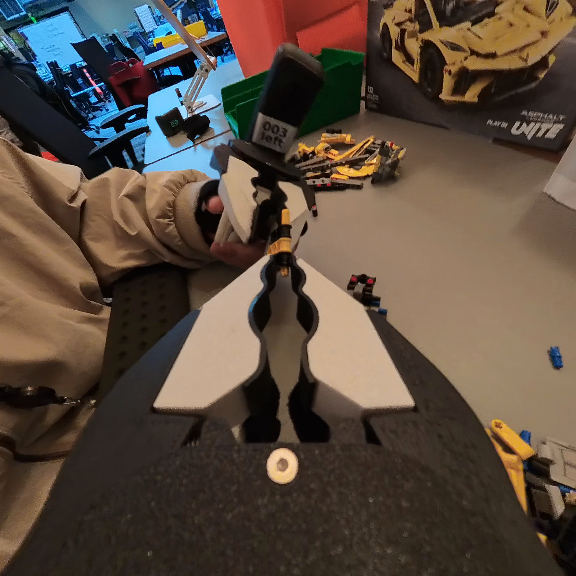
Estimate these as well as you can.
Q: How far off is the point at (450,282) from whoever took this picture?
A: Measured from the camera, the point at (450,282) is 0.261m away.
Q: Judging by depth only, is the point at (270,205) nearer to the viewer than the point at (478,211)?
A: Yes
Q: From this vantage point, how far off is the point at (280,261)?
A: From the look of it, the point at (280,261) is 0.142m from the camera.
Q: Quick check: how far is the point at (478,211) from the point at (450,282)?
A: The Euclidean distance from the point at (478,211) to the point at (450,282) measures 0.120m.
